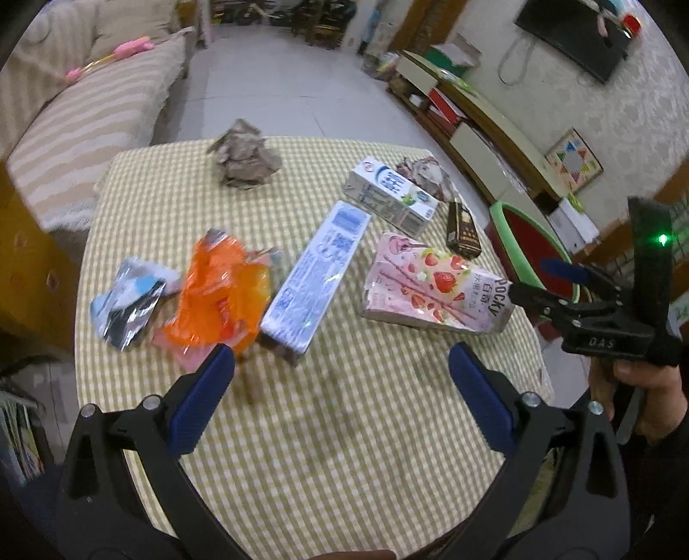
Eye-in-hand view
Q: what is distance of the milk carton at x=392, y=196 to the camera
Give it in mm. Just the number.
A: 290
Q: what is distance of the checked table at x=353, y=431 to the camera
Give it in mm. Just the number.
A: 189
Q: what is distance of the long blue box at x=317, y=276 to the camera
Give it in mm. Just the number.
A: 197
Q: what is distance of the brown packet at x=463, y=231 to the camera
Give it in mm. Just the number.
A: 330
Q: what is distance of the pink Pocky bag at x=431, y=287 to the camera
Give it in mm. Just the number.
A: 237
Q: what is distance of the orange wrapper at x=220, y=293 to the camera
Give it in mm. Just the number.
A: 164
